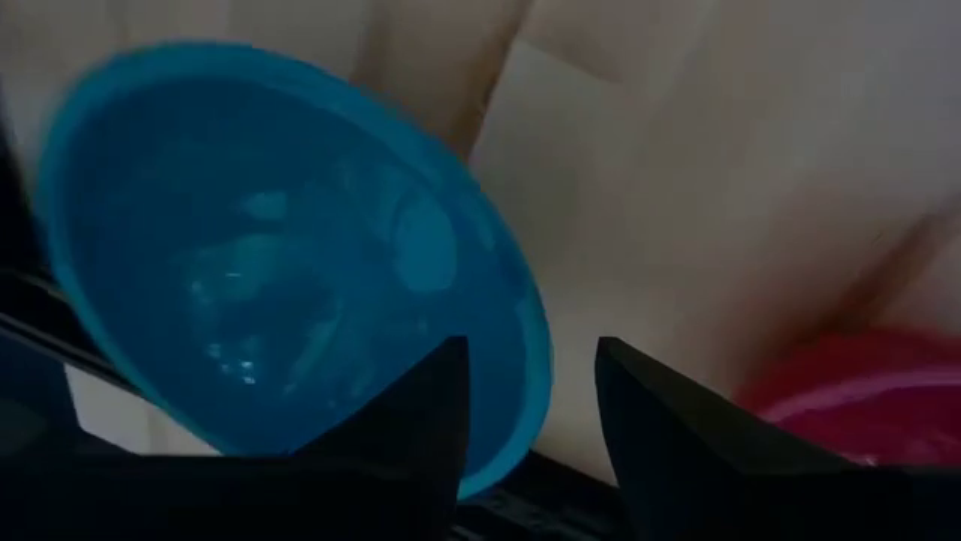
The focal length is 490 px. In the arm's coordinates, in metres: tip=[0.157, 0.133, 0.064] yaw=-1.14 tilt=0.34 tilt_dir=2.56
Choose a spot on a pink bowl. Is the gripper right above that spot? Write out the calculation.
Pink bowl: at (864, 392)
Where the gripper would land: (537, 329)
Gap right in the picture ≈ 0.080 m
Gap up in the picture ≈ -0.016 m
Picture right, in the arm's axes = (cos(yaw), sin(yaw)) = (cos(-1.14), sin(-1.14)) = (0.418, -0.909)
Picture up, in the arm's axes = (-sin(yaw), cos(yaw)) = (0.909, 0.418)
Move = gap right × picture right + gap up × picture up = 0.080 × (0.418, -0.909) + (-0.016) × (0.909, 0.418) = (0.019, -0.079) m
New position = tip + move = (0.157, 0.133) + (0.019, -0.079) = (0.176, 0.054) m
Length of the move = √(0.019² + (-0.079)²) = 0.081 m
Lined up (within 0.02 m)? 0.081 ≥ 0.02, so no
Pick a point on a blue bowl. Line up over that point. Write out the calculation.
Blue bowl: at (284, 271)
Where the gripper would land: (537, 329)
Gap right in the picture ≈ -0.101 m
Gap up in the picture ≈ -0.021 m, after correcting for the viewing angle (in raw pixels, the point is above the landing spot)
Picture right, in the arm's axes = (cos(yaw), sin(yaw)) = (cos(-1.14), sin(-1.14)) = (0.418, -0.909)
Picture up, in the arm's axes = (-sin(yaw), cos(yaw)) = (0.909, 0.418)
Move = gap right × picture right + gap up × picture up = -0.101 × (0.418, -0.909) + (-0.021) × (0.909, 0.418) = (-0.061, 0.083) m
New position = tip + move = (0.157, 0.133) + (-0.061, 0.083) = (0.096, 0.216) m
Length of the move = √((-0.061)² + 0.083²) = 0.103 m
Already lined up (within 0.02 m)? 0.103 ≥ 0.02, so no
